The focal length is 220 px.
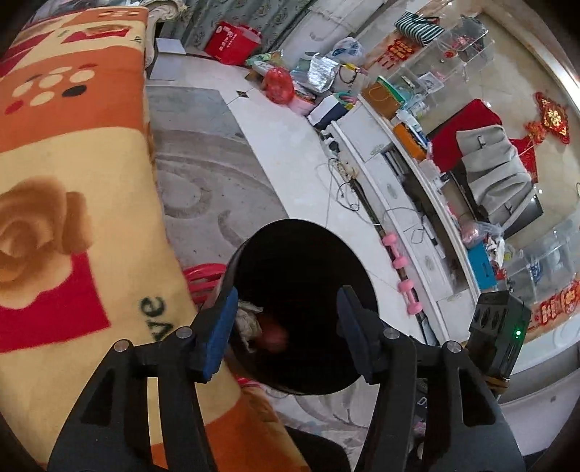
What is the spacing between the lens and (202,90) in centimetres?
106.5

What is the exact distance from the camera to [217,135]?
3.171 ft

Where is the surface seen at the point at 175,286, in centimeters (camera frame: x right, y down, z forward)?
(-8.4, 3.7, 15.0)

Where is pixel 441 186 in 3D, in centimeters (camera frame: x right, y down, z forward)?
(110.5, -36.8, 129.8)

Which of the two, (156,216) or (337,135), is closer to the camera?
(156,216)

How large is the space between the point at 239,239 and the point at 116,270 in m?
0.672

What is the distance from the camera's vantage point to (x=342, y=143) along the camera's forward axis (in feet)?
4.958

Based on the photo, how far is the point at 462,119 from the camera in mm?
1089

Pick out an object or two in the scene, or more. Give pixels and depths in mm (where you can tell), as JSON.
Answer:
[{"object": "black round trash bin", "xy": [309, 254], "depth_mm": 312}, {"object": "white TV cabinet", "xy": [398, 189], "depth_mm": 1335}, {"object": "crumpled white tissue", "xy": [248, 318]}, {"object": "red wrapper", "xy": [274, 332], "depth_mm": 308}]

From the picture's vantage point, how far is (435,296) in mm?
1241

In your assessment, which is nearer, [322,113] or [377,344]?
[377,344]

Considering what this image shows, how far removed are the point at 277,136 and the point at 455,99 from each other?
147.1 centimetres

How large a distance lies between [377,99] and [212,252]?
4.536 feet

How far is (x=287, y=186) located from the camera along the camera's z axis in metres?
1.085

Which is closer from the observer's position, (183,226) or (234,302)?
(234,302)

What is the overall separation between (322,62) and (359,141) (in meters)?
0.776

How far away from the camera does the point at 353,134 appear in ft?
4.800

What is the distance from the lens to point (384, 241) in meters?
1.402
